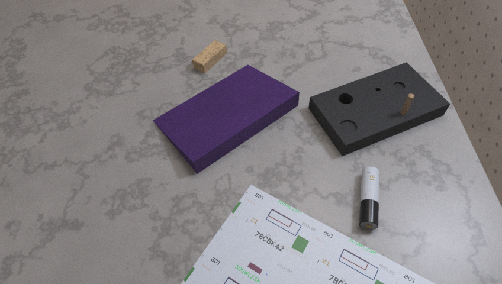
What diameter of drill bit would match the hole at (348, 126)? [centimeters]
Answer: Approx. 2 centimeters
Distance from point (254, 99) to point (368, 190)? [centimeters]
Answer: Approx. 18 centimeters
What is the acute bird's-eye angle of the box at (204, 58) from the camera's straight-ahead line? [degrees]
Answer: Approx. 40°
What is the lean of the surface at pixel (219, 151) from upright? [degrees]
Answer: Approx. 0°
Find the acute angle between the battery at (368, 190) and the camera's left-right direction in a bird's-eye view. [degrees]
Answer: Approx. 77°
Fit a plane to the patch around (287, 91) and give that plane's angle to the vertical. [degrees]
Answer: Approx. 77°
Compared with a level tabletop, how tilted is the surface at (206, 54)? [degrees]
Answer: Approx. 0°
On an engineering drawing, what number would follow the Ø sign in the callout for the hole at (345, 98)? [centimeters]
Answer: Approx. 2 centimeters
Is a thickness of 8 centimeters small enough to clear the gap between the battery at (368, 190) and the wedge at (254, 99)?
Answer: Yes
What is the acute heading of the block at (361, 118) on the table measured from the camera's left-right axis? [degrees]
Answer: Approx. 23°
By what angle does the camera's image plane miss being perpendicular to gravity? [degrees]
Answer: Approx. 36°
